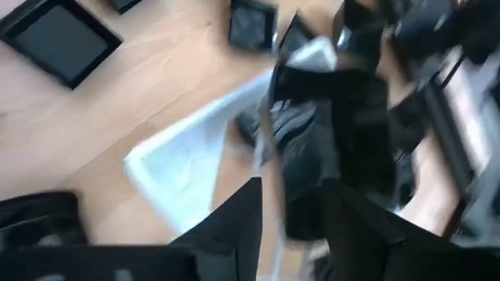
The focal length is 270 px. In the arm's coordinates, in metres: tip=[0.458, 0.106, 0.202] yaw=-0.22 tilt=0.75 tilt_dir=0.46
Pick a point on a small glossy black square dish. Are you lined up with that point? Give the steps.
Small glossy black square dish: at (52, 31)
Spot straight below the gripper: (159, 178)
Offset right in the image ≈ -0.090 m
Offset up in the image ≈ 0.119 m
Image right, in the arm's axes = (cos(yaw), sin(yaw)) = (cos(-0.22), sin(-0.22)) = (0.976, -0.218)
Image up, in the arm's axes = (-sin(yaw), cos(yaw)) = (0.218, 0.976)
Move = offset right × image right + offset up × image up = -0.090 × (0.976, -0.218) + 0.119 × (0.218, 0.976) = (-0.062, 0.136) m
Target = tip + move = (0.458, 0.106) + (-0.062, 0.136) = (0.396, 0.242) m
Distance to move = √((-0.062)² + 0.136²) = 0.149 m
Lined up (within 0.02 m)? 0.149 ≥ 0.02, so no
